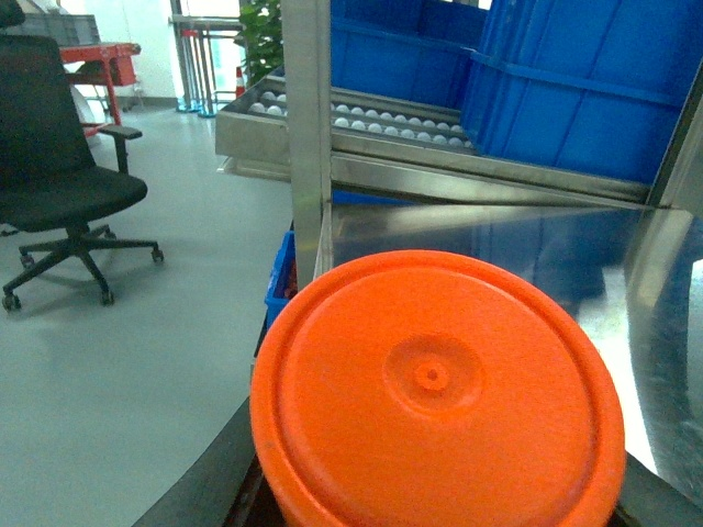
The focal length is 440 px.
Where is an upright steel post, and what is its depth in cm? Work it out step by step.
Pixel: (309, 122)
Endpoints: (289, 143), (330, 143)
Size in pixels = 330 - 289 = 41 px
Physical size ≈ 6.3 cm
Distance from the camera = focal length · physical size / size in pixels = 440 · 6.3 / 41 = 67.6 cm
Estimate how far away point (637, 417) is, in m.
0.350
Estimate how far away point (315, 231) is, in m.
0.765
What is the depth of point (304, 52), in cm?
61.9
